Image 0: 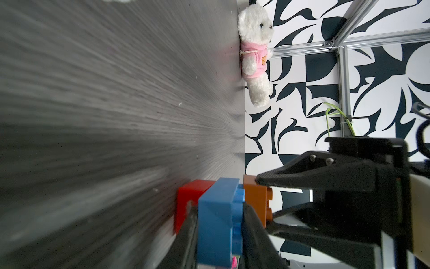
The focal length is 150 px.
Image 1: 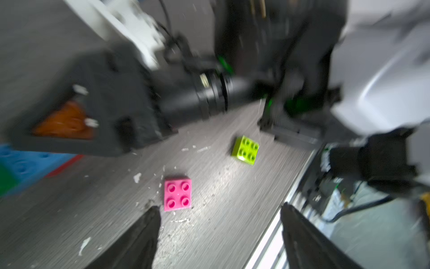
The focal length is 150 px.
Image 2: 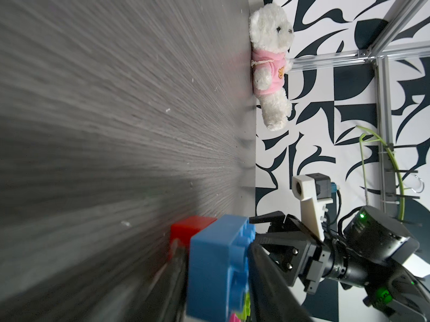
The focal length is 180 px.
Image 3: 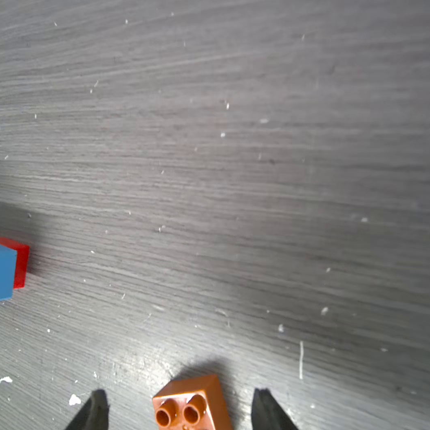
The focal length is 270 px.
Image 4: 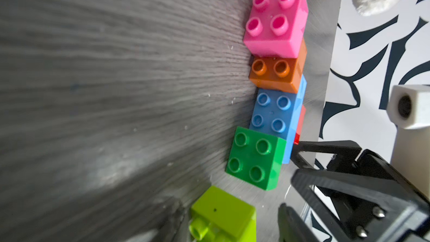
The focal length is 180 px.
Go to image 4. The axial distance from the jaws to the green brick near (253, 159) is three centimetres.
